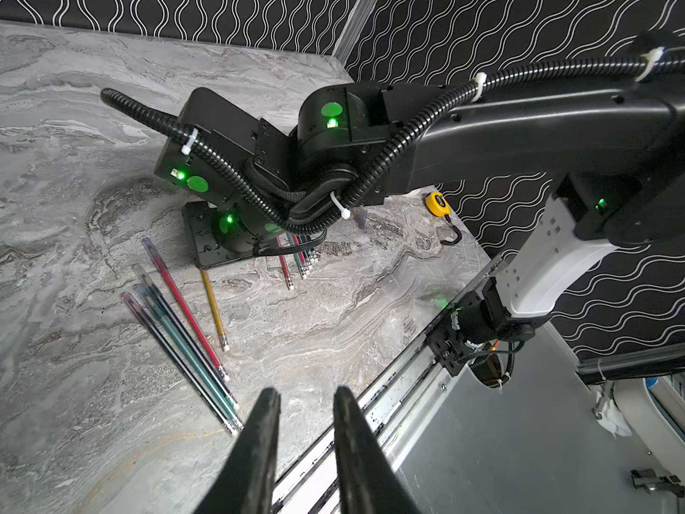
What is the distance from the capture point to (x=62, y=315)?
0.874 ft

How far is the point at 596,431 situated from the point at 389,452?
1.668 feet

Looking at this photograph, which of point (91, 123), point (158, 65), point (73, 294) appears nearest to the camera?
point (73, 294)

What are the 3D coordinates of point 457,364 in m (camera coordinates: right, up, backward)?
(0.188, -0.168, -0.518)

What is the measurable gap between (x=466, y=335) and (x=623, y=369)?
384 mm

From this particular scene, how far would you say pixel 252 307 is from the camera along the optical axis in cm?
38.1

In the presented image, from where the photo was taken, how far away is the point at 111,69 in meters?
0.427

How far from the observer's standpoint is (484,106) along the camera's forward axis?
0.657 feet

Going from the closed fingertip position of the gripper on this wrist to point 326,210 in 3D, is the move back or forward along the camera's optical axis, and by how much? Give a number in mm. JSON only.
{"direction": "forward", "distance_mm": 121}

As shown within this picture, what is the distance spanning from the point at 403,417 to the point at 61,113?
62.9cm

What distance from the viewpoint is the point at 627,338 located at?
0.677 m

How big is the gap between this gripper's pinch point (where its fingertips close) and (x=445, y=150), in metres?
0.174

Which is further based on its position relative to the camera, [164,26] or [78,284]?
[164,26]

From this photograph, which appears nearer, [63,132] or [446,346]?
[63,132]

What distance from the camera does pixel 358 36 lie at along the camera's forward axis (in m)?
0.876

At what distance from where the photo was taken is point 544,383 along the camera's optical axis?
633mm

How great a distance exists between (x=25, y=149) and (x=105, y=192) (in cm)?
10.2

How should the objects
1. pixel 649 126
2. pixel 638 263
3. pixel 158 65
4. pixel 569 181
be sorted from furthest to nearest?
pixel 638 263
pixel 158 65
pixel 569 181
pixel 649 126

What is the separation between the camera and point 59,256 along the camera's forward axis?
28.5 centimetres

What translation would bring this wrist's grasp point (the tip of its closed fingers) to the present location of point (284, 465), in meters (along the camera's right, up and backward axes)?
(-0.055, -0.169, -0.226)

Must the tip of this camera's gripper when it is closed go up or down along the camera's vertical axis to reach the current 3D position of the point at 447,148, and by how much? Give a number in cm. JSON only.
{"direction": "up", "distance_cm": 11.5}

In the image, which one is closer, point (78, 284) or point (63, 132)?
point (78, 284)

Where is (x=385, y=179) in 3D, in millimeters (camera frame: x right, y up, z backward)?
(29, 52, -207)

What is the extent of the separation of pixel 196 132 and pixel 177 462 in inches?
11.41

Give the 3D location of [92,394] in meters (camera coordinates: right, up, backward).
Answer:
(-0.243, -0.125, -0.256)

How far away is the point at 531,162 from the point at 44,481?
451 millimetres

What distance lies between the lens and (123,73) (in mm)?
436
